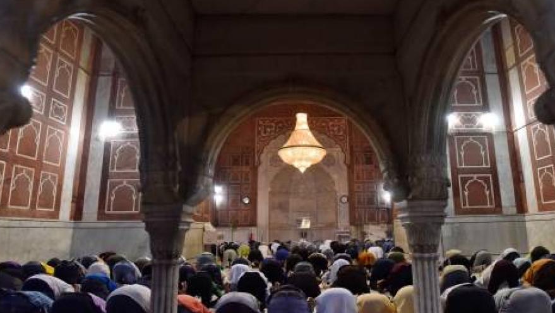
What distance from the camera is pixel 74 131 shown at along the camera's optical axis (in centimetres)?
805

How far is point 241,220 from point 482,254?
28.7 feet

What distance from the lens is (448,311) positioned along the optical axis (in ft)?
10.5

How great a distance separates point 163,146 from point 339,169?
11.3 m

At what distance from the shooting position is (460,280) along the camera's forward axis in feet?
13.1

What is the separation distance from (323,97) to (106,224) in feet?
22.5

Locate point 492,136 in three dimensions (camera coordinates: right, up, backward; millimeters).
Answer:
(4711, 431, -7723)

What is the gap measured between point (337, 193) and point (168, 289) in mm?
11053

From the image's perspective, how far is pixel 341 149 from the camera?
521 inches

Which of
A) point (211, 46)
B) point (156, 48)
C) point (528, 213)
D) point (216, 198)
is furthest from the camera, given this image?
point (216, 198)

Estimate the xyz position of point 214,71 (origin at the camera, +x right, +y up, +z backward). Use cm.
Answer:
(-45, 63, -278)

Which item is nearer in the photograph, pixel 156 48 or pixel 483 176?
pixel 156 48

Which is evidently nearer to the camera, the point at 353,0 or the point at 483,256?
the point at 353,0

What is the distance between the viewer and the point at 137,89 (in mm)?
2329

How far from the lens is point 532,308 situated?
3.09 metres

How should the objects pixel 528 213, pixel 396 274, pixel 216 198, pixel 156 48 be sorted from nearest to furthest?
pixel 156 48
pixel 396 274
pixel 528 213
pixel 216 198

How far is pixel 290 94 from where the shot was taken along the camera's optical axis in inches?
111

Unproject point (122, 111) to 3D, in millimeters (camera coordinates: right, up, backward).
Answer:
(-3437, 1004, -8612)

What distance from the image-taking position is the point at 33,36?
2.85ft

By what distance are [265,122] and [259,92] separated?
10.8 m

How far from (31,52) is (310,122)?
1251cm

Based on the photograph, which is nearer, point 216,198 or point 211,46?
point 211,46

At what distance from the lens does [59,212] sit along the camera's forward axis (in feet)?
24.9
